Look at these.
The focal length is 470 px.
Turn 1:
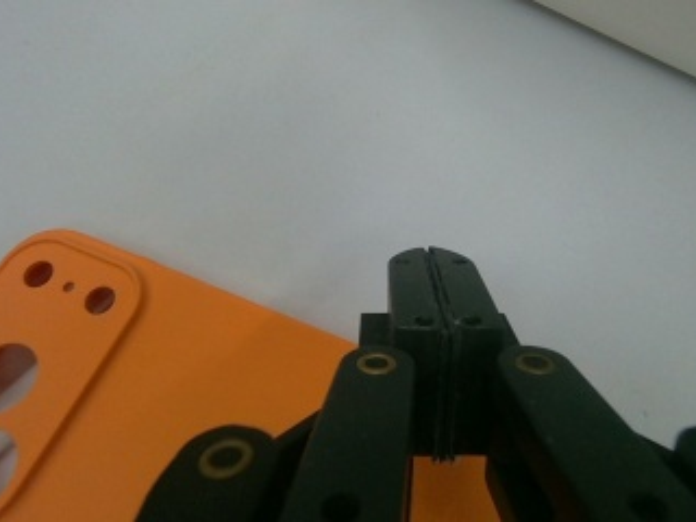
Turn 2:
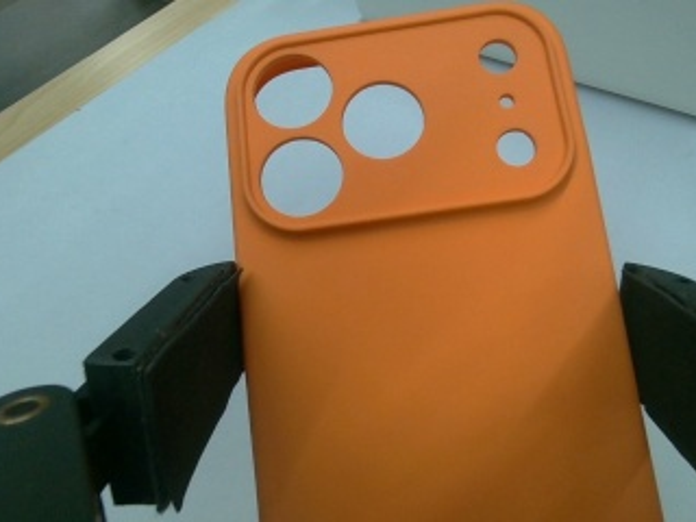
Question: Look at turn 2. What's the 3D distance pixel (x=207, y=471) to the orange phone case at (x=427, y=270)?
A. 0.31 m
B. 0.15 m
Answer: B

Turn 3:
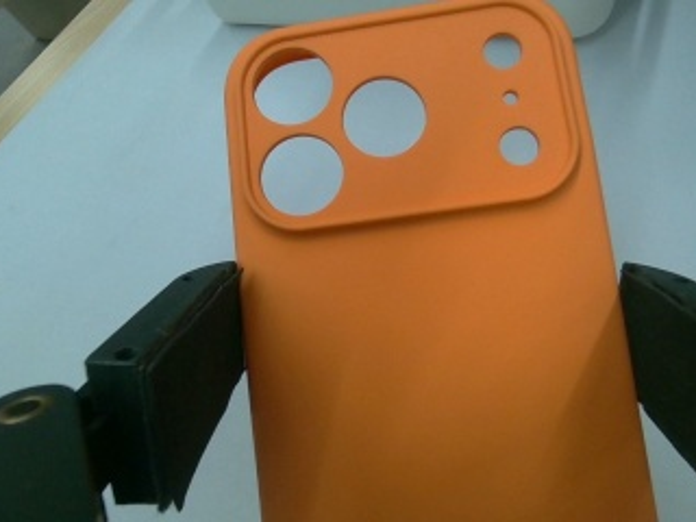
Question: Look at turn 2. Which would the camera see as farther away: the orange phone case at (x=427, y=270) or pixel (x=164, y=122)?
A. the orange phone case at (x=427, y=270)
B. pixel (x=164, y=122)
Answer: B

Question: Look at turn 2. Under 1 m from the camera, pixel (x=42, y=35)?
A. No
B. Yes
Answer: A

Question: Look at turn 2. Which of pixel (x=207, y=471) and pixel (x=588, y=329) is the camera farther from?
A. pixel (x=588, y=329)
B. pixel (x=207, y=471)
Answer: B

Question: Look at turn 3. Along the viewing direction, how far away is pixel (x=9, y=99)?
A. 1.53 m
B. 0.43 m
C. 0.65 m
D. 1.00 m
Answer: B

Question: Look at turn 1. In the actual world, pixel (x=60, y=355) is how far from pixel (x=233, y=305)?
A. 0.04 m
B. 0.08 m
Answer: A

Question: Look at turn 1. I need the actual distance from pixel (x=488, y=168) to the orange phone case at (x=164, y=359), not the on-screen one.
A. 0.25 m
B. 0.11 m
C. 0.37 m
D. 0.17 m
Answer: B

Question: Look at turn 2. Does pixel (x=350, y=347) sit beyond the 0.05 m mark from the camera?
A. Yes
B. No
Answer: A

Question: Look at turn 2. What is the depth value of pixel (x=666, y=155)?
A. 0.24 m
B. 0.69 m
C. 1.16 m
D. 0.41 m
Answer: A

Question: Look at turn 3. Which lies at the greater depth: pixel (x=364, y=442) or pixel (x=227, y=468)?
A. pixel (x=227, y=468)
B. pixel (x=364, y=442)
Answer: A

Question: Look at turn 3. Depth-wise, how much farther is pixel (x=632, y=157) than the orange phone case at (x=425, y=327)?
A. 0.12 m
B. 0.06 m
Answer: A

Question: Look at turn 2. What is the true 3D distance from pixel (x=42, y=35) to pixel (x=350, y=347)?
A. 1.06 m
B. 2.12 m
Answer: B

